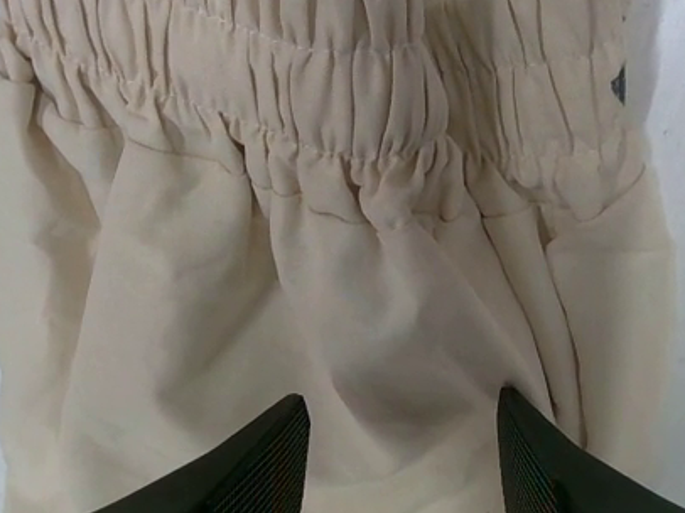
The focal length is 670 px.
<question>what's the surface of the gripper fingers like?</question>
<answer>the black fingers are covered in fine ridged lines.</answer>
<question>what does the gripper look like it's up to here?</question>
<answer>it seems to be handling a piece of clothing, maybe to grab or fold it.</answer>
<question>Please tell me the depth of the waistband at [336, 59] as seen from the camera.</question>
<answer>0.140 m</answer>
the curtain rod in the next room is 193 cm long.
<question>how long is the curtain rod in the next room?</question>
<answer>the curtain rod is 193 cm long.</answer>
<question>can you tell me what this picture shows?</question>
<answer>a close-up of a beige garment with a gathered elastic waistband lying on a pale surface, with two black gripper fingers at the bottom edge.</answer>
